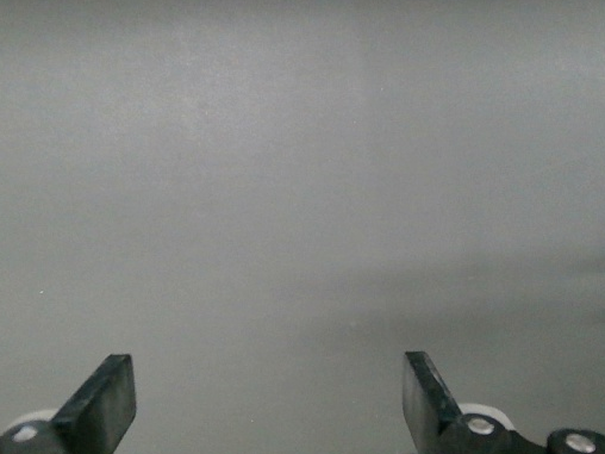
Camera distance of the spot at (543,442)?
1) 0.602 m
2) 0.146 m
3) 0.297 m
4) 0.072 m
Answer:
1
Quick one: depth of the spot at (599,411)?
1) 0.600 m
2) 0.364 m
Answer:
1
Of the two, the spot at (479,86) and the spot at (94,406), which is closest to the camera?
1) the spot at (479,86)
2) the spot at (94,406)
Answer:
2
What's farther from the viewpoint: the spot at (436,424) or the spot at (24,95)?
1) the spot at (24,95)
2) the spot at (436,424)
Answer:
1
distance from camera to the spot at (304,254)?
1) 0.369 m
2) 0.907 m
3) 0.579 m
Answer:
3
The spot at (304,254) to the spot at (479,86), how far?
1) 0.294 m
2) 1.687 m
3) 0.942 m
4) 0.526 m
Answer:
1
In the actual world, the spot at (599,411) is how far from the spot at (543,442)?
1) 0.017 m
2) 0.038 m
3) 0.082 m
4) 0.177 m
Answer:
3
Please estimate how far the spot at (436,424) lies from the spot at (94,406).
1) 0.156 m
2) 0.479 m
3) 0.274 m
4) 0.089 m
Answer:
4
